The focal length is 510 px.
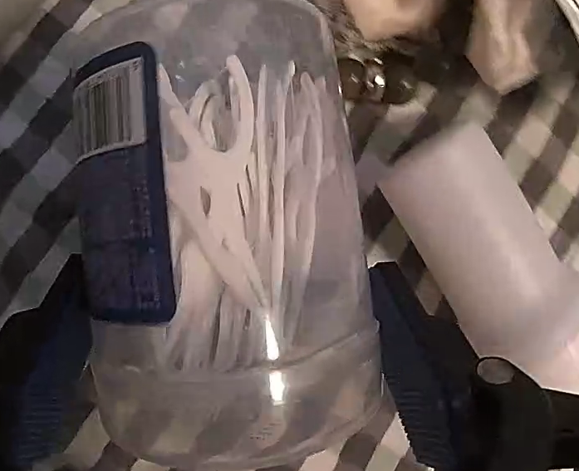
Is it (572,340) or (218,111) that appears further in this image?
(572,340)

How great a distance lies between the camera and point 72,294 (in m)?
0.094

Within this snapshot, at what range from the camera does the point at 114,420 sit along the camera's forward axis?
0.093 meters

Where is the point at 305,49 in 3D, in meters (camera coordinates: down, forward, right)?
(-0.035, 0.093, 0.003)

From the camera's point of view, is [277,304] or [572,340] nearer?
[277,304]

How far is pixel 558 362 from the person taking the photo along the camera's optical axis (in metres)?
0.114

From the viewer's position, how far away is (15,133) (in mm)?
117

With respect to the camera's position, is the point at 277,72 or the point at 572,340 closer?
the point at 277,72

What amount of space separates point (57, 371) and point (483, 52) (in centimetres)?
11.2

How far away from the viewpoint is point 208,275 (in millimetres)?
86

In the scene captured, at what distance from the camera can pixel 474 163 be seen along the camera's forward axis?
112 mm

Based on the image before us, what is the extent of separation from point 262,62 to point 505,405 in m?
0.072

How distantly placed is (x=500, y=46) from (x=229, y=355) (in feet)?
0.292

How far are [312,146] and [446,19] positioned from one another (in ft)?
0.190

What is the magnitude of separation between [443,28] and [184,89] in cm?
7.3

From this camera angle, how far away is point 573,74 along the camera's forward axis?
130mm

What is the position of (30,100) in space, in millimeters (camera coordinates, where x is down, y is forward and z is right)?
(-33, 118, -68)

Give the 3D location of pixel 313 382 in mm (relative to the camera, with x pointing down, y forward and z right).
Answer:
(27, 90, 5)

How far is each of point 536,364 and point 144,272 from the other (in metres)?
0.095

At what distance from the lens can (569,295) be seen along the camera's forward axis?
0.116 metres

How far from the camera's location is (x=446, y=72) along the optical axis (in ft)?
0.418
